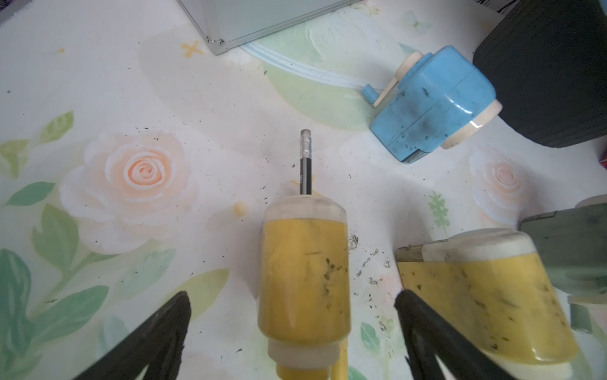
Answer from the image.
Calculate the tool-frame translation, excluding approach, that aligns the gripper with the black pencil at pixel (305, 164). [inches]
In the tool frame, pointing the fingers straight at the black pencil at pixel (305, 164) calls for a shift of 0.2 in to the right and 1.5 in up.
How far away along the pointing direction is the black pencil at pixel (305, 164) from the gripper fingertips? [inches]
Approximately 2.5 in.
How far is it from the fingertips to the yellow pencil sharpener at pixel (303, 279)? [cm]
Around 1.1 cm to the yellow pencil sharpener at pixel (303, 279).
